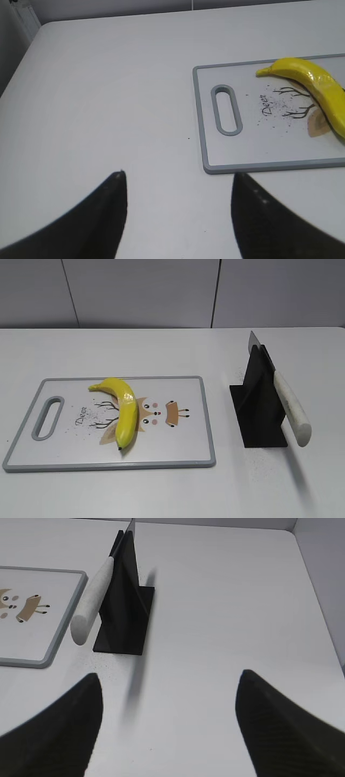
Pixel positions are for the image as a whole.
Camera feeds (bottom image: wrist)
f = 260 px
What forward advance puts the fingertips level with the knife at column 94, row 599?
~7.1 in
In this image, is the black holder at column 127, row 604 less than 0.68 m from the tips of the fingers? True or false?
True
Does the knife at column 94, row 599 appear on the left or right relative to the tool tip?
Left
